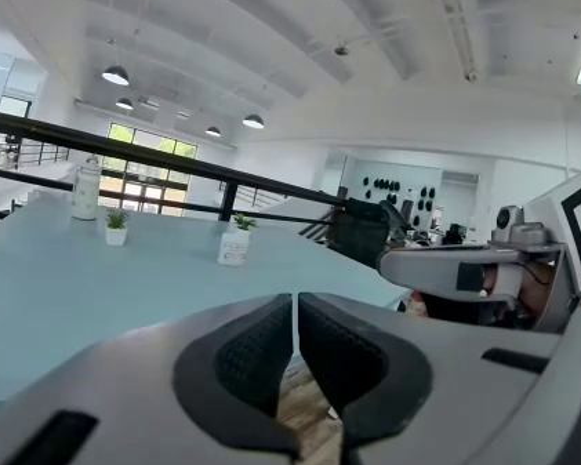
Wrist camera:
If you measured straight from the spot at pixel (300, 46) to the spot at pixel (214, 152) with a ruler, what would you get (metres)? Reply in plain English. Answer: Taking depth into account, the spot at pixel (300, 46) and the spot at pixel (214, 152) are 4.44m apart.
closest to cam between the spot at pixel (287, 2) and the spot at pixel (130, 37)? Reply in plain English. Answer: Depth-wise, of the spot at pixel (287, 2) and the spot at pixel (130, 37), the nearer is the spot at pixel (287, 2).
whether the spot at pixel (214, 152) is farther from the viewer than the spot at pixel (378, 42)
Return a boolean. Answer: True
